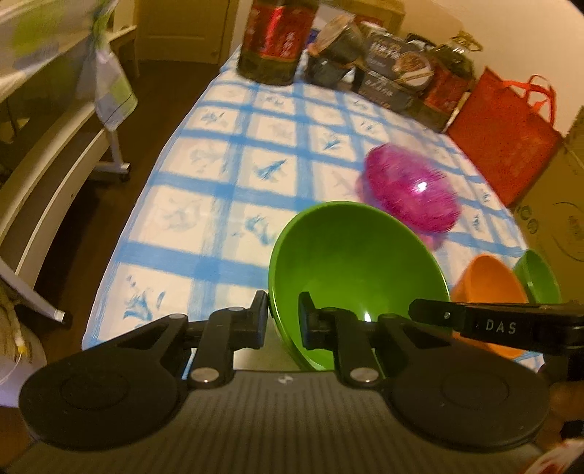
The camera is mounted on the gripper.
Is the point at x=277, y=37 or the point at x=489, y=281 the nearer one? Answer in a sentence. The nearer to the camera, of the point at x=277, y=37 and the point at x=489, y=281, is the point at x=489, y=281.
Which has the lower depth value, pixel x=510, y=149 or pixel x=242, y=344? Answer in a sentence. Of pixel x=510, y=149 and pixel x=242, y=344, the lower depth value goes to pixel x=242, y=344.
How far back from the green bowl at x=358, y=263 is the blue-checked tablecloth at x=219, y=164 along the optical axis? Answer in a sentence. The blue-checked tablecloth at x=219, y=164 is farther from the camera than the green bowl at x=358, y=263 by 6.1 inches.
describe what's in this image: A black gripper holds a piece of green tableware over a table with a checked, flower-patterned cloth, with other colorful dishes and containers around it.
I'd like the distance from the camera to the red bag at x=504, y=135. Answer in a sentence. The depth of the red bag at x=504, y=135 is 21.7 inches.
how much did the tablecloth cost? Can't tell from the photo.
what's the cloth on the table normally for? It covers and protects the tabletop.
